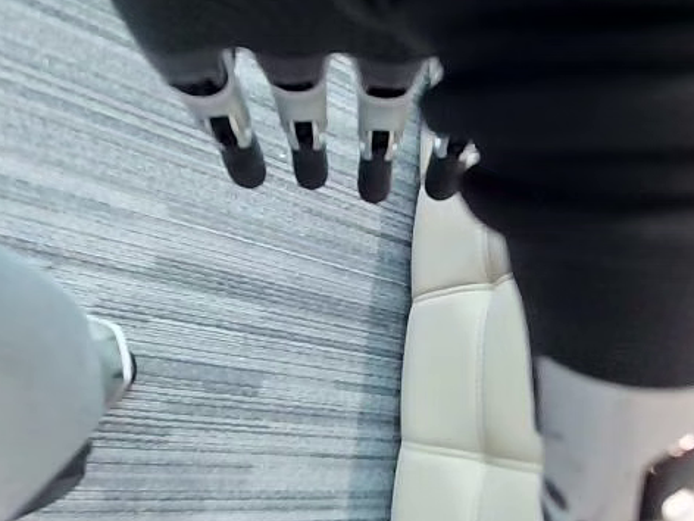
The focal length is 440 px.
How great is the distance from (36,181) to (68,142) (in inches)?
2.17

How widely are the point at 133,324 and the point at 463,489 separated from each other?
0.428 m

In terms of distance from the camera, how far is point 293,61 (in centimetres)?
10.7

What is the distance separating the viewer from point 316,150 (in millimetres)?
174

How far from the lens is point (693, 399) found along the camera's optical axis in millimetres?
57

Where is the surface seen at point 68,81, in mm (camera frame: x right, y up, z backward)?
(-312, 200, -523)

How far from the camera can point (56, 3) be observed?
53.7 cm

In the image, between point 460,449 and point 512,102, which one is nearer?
point 512,102

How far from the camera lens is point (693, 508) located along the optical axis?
1.223ft

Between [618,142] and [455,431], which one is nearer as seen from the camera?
[618,142]

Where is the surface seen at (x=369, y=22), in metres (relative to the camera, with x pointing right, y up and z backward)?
(0.004, 0.035, -0.068)

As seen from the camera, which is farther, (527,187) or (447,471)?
(447,471)

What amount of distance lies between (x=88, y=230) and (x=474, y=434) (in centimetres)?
50.4

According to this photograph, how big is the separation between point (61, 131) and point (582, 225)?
590 mm

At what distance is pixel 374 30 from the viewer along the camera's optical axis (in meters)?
0.072

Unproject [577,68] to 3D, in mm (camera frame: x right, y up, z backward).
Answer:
(24, 20, -46)

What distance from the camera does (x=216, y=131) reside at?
14.7cm

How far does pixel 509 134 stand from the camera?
2.09 inches

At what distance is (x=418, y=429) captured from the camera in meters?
0.584

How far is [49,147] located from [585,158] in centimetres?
58.5

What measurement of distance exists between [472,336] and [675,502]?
520 millimetres
